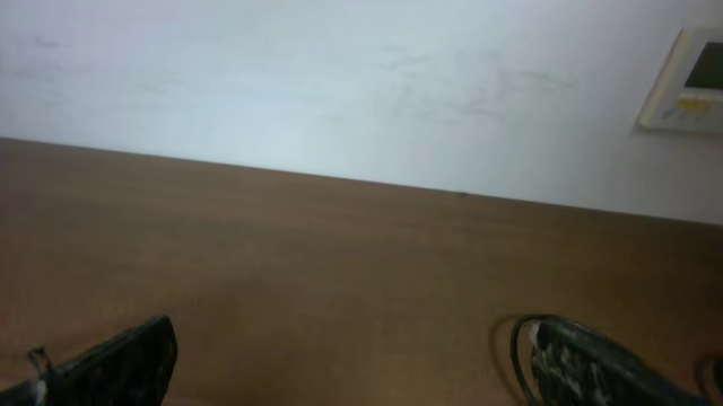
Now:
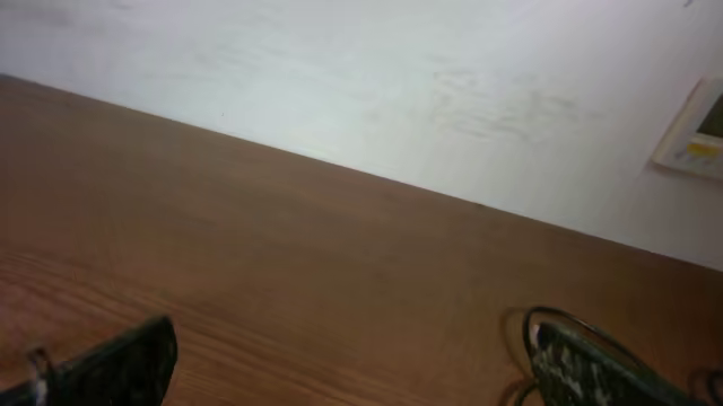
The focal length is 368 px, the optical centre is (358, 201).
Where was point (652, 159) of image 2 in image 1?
[638, 122]
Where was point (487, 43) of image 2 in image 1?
[443, 24]
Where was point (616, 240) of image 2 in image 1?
[611, 210]
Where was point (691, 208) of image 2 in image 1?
[687, 166]
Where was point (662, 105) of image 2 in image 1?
[643, 63]
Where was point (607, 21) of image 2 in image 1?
out of view
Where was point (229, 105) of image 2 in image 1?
[187, 130]
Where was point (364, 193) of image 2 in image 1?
[338, 204]
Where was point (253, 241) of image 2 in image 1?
[220, 287]
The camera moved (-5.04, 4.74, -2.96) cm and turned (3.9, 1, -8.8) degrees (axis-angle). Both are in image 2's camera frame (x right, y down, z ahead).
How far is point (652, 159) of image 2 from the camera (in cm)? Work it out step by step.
Same point in image 1: (638, 122)
Lens distortion: small
Corrected for the turn = (638, 122) rotated by (-3.9, -1, 8.8) degrees = (632, 191)
Parallax in y = 191 - 159 = 32 px
Pixels from centre = 191 - 201 = -10 px
Depth = (focal length · move down - pixels from centre · move ahead) / parallax = (368 · 4.74 - (-10) · (-2.96)) / 32 = (1744.32 - 29.6) / 32 = 1714.72 / 32 = 53.6 cm
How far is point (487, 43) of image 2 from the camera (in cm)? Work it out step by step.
Same point in image 1: (443, 24)
Lens distortion: small
Corrected for the turn = (443, 24) rotated by (-3.9, -1, 8.8) degrees = (457, 68)
Parallax in x = 457 - 487 = -30 px
Pixels from centre = 457 - 358 = 99 px
Depth = (focal length · move right - pixels from centre · move ahead) / parallax = (368 · (-5.04) - 99 · (-2.96)) / (-30) = (-1854.72 - (-293.04)) / (-30) = -1561.68 / (-30) = 52.1 cm
